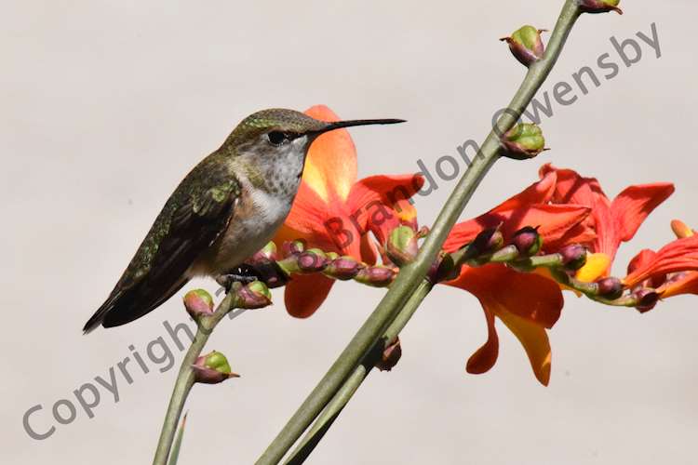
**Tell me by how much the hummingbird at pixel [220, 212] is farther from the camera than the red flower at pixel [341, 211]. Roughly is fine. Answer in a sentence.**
Relative to the red flower at pixel [341, 211], the hummingbird at pixel [220, 212] is further back by 5 cm.

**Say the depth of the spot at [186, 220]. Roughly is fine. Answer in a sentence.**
The picture puts the spot at [186, 220] at a depth of 37 cm.

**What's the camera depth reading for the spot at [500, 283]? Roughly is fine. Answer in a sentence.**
Measured from the camera, the spot at [500, 283] is 30 cm away.

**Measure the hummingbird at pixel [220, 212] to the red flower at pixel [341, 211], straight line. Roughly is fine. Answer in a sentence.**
A straight line from the hummingbird at pixel [220, 212] to the red flower at pixel [341, 211] would be 6 cm long.

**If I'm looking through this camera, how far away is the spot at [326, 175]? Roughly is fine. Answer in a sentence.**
Relative to the camera, the spot at [326, 175] sits at a depth of 33 cm.

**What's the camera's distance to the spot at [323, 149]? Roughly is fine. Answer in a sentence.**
The camera is separated from the spot at [323, 149] by 34 cm.

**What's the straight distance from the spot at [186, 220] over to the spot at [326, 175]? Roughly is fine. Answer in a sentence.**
distance from the spot at [186, 220] to the spot at [326, 175] is roughly 5 cm

